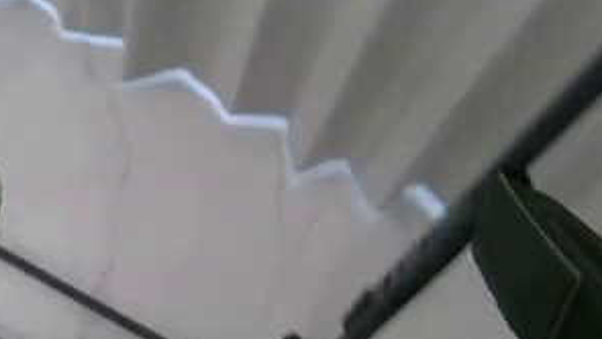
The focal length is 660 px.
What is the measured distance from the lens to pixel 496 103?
115.7cm

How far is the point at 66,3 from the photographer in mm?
1361

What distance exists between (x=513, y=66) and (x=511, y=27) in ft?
0.242

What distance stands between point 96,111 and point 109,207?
0.757 feet

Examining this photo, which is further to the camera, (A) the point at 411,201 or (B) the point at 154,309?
(A) the point at 411,201

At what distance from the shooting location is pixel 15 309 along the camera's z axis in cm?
102.2

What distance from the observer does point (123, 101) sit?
1347mm

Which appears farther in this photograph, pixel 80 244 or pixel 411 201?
pixel 411 201

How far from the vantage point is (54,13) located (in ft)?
4.634

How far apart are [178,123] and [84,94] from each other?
0.204 m

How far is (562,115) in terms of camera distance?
632 mm

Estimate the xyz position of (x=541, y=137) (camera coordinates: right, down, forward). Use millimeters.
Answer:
(215, -28, 655)

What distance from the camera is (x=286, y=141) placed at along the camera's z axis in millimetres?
1396

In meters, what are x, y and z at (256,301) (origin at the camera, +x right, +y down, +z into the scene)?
(-0.084, 0.236, 1.181)

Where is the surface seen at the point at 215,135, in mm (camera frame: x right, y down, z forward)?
(-183, -70, 1368)

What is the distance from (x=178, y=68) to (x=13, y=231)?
501 millimetres

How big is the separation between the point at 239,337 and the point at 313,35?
555 mm

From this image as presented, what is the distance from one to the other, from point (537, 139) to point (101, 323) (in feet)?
2.426

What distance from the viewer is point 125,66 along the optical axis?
4.465 feet

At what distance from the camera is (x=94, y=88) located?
1343 mm
